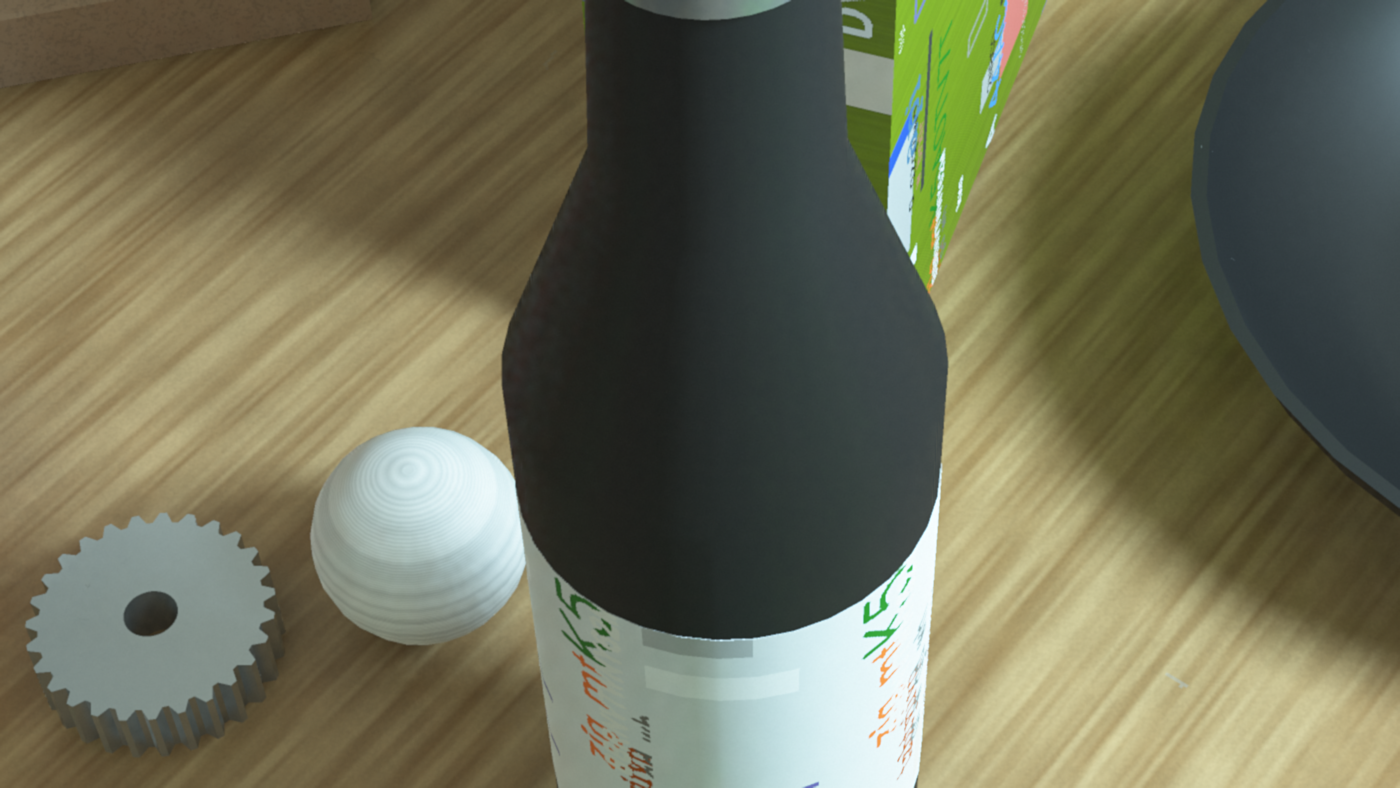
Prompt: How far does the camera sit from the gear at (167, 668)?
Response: 47.3 centimetres

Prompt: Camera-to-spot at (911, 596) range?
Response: 36.8 centimetres

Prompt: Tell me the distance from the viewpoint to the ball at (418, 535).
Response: 46.1 centimetres

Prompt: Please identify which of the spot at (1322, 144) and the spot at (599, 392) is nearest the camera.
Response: the spot at (599, 392)

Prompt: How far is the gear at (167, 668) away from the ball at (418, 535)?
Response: 5.4 centimetres

